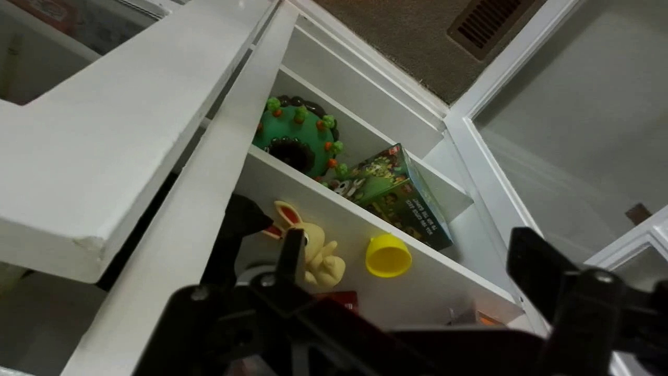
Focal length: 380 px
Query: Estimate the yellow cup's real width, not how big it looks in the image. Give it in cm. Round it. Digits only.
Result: 6
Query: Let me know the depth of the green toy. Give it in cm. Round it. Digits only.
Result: 67
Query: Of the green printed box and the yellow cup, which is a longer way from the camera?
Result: green printed box
